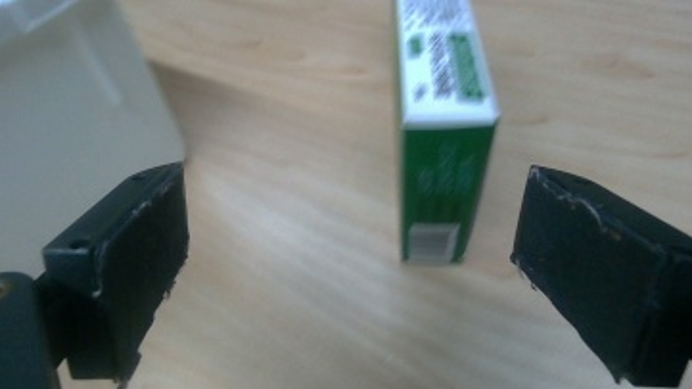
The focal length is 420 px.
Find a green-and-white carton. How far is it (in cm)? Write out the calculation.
Pixel: (441, 100)
Opposite edges: (399, 102), (494, 99)
Size in the image = sqrt((494 - 399)^2 + (102 - 99)^2) = 95 px
True size: about 2.9 cm
Depth = focal length * true size / size in the image = 420 * 2.9 / 95 = 12.8 cm
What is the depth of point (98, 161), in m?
0.193
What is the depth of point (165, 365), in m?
0.180
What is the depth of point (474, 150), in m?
0.132
